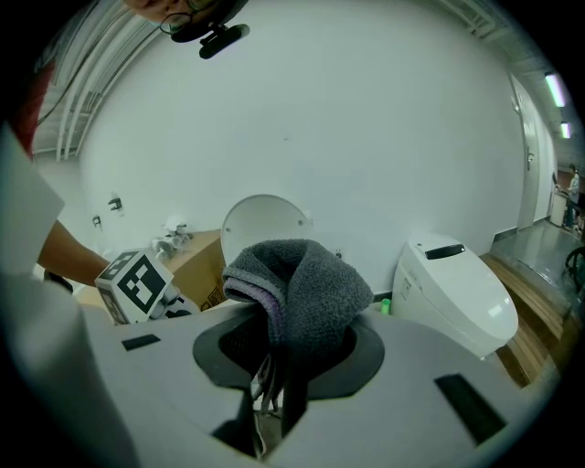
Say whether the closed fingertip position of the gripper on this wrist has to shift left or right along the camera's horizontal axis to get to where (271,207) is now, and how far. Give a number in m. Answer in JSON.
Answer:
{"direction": "left", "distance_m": 0.062}

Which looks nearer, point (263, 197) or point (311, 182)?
point (263, 197)

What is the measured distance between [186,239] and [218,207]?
0.808 feet

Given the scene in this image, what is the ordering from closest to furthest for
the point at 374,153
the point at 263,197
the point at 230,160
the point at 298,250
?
the point at 298,250 < the point at 263,197 < the point at 374,153 < the point at 230,160

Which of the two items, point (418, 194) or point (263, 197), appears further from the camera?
point (418, 194)

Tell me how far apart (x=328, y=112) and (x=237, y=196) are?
0.58 meters

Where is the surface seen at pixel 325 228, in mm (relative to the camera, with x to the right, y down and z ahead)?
(162, -7, 668)

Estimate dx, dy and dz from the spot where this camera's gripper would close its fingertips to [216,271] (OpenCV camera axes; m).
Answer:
(-0.350, 0.144, 0.472)

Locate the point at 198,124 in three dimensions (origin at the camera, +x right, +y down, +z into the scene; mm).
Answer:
(-509, -567, 551)

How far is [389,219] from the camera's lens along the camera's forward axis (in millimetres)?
615

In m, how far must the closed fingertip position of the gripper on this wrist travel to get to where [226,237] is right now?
0.45

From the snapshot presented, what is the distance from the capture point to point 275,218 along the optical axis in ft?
1.48

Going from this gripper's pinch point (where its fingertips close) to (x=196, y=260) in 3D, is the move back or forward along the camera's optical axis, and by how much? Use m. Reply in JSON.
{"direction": "forward", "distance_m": 0.366}

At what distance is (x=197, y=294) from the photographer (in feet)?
1.47

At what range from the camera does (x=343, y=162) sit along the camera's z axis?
558 millimetres

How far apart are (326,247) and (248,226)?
0.41 meters

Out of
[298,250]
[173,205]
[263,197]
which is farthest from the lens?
[173,205]

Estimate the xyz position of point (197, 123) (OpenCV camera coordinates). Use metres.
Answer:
(-0.516, -0.574, 0.550)

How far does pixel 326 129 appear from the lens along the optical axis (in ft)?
1.70

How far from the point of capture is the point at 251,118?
0.53 meters

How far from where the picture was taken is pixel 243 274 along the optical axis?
78 millimetres

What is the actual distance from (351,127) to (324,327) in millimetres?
707

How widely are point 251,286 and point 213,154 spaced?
0.78 meters

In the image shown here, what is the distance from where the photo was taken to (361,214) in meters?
0.63

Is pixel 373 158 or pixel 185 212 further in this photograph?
pixel 185 212

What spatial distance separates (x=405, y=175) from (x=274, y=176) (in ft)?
2.07

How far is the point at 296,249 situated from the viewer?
0.319 ft
